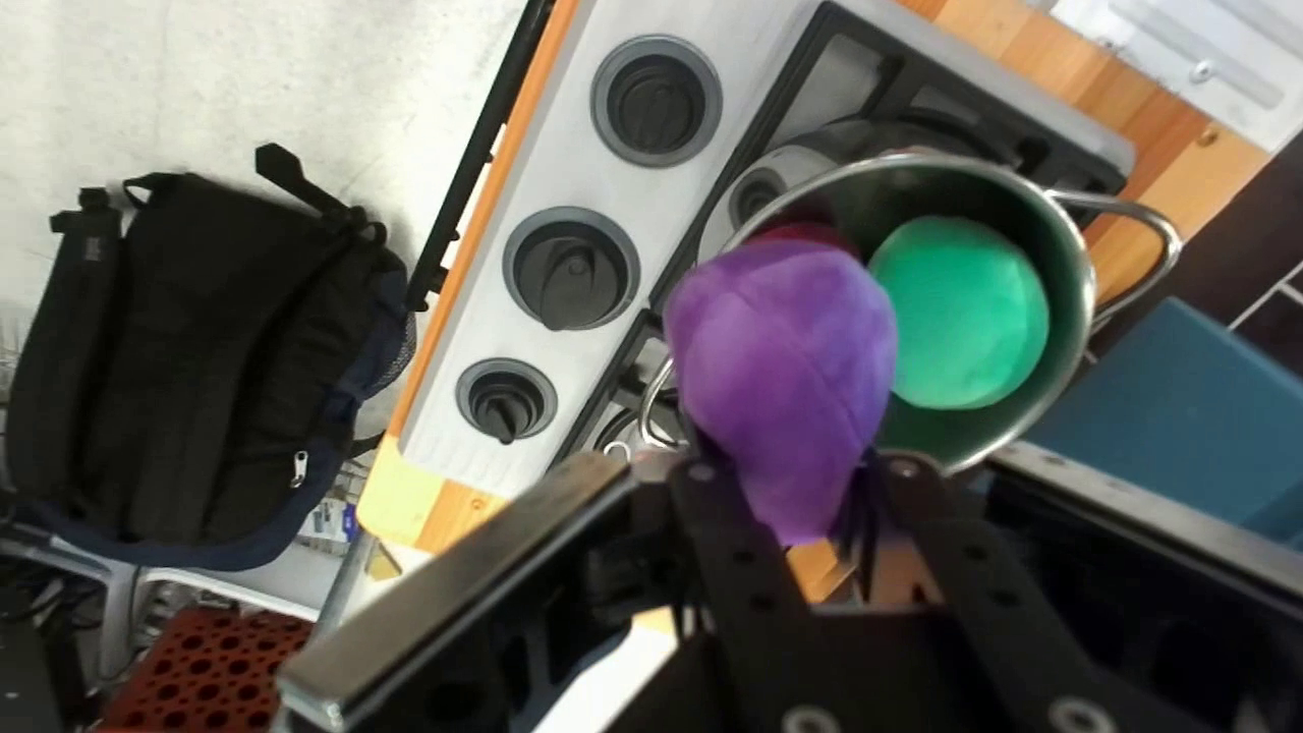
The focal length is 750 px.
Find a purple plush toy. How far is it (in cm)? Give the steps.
Position in the image: (780, 319)
Edge pixels: (709, 436), (891, 313)
Apparent size = sqrt((891 - 709)**2 + (436 - 313)**2) = 220 px
True size ~ 4.1 cm
Distance from the camera = focal length * true size / apparent size = 750 * 4.1 / 220 = 14.0 cm
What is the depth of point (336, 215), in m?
0.91
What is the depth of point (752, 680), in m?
0.07
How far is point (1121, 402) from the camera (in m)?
0.28
